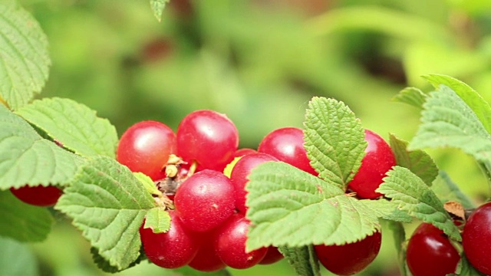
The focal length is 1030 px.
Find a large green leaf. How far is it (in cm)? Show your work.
Position in the image: (108, 209)
Edges: (90, 159), (128, 266)
Size in pixels = sqrt((128 - 90)^2 + (266 - 159)^2) = 114 px
Real size: about 2.1 cm
Depth = focal length * real size / size in pixels = 1030 * 2.1 / 114 = 19.0 cm
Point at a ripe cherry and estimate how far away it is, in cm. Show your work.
Position in the image: (373, 166)
Edges: (363, 198), (381, 137)
Size in pixels = sqrt((381 - 363)^2 + (198 - 137)^2) = 64 px
Real size: about 1.3 cm
Depth = focal length * real size / size in pixels = 1030 * 1.3 / 64 = 20.9 cm
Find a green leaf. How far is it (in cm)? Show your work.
Position in the image: (302, 209)
Edges: (247, 197), (379, 226)
Size in pixels = sqrt((379 - 247)^2 + (226 - 197)^2) = 135 px
Real size: about 2.4 cm
Depth = focal length * real size / size in pixels = 1030 * 2.4 / 135 = 18.3 cm
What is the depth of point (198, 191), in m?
0.198
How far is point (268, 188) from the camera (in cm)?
18.1
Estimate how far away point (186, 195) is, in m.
0.199
